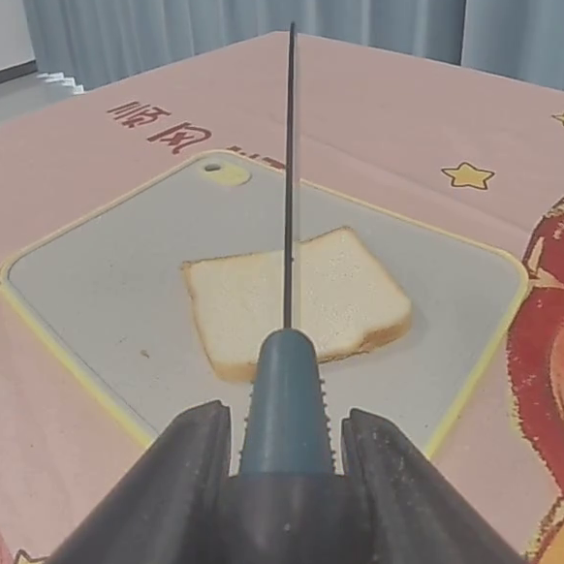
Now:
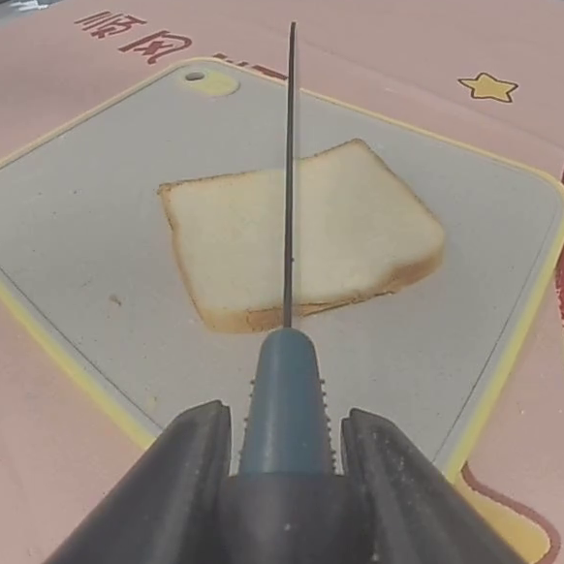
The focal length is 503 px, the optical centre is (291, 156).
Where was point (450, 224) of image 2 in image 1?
[418, 297]
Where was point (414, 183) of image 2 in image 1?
[392, 263]
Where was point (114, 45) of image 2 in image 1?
[143, 134]
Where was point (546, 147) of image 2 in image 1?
[512, 230]
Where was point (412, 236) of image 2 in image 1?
[385, 307]
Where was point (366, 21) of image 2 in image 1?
[365, 115]
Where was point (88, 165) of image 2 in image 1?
[122, 243]
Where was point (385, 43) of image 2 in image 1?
[379, 136]
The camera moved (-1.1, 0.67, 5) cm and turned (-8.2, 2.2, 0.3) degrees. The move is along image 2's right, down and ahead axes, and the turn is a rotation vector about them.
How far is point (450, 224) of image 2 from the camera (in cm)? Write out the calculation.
Match in image 1: (418, 297)
Lens distortion: small
Corrected for the turn = (418, 297) rotated by (8.2, -2.2, -0.3) degrees = (395, 220)
Parallax in x = 395 - 450 = -55 px
Pixels from centre = 395 - 291 = 104 px
Depth = (focal length × move right - pixels from centre × move ahead) / parallax = (503 × (-1.1) - 104 × 5) / (-55) = (-553.3 - 520) / (-55) = -1073.3 / (-55) = 19.5 cm
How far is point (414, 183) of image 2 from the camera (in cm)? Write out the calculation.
Match in image 1: (392, 263)
Lens distortion: small
Corrected for the turn = (392, 263) rotated by (8.2, -2.2, -0.3) degrees = (371, 189)
Parallax in x = 371 - 414 = -43 px
Pixels from centre = 371 - 291 = 80 px
Depth = (focal length × move right - pixels from centre × move ahead) / parallax = (503 × (-1.1) - 80 × 5) / (-43) = (-553.3 - 400) / (-43) = -953.3 / (-43) = 22.2 cm
